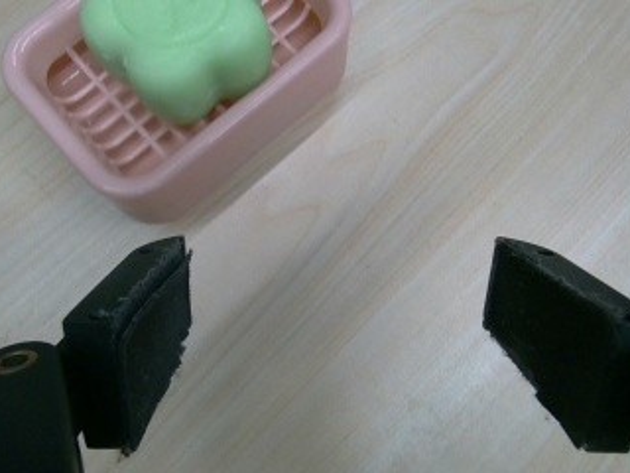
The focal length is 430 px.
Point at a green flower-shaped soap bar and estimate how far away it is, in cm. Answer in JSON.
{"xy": [186, 48], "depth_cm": 13.9}
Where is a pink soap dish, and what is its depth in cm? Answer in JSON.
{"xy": [142, 182], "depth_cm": 14.8}
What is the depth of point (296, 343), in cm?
17.1
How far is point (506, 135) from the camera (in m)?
0.190
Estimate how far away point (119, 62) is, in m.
0.144
